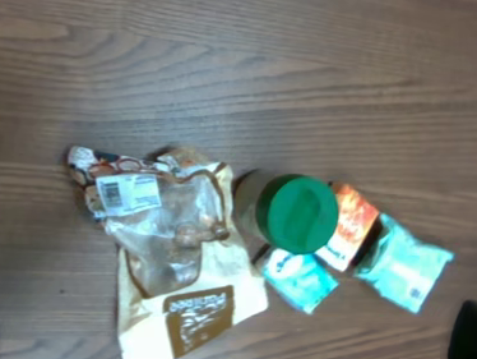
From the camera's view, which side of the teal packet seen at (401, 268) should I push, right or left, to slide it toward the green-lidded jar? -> Right.
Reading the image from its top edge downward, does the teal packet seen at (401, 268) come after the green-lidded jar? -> Yes.
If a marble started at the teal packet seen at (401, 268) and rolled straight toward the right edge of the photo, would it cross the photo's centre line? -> No.
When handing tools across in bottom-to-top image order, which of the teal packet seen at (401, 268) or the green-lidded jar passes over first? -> The teal packet.
